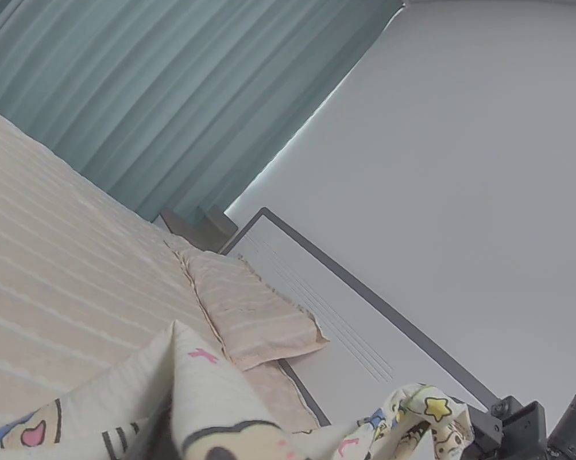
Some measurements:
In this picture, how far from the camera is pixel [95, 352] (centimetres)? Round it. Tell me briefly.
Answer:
Pixel [95, 352] lies at roughly 42 cm from the camera.
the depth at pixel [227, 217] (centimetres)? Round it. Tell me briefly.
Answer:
Relative to the camera, pixel [227, 217] sits at a depth of 192 cm.
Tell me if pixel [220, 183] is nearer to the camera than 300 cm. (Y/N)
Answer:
Y
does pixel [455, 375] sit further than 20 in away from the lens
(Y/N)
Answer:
Y
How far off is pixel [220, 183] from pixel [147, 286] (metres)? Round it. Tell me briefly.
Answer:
The real-world distance between pixel [147, 286] and pixel [220, 183] is approximately 1.18 m.
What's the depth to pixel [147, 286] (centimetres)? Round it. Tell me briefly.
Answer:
From where the picture was taken, pixel [147, 286] is about 79 cm away.
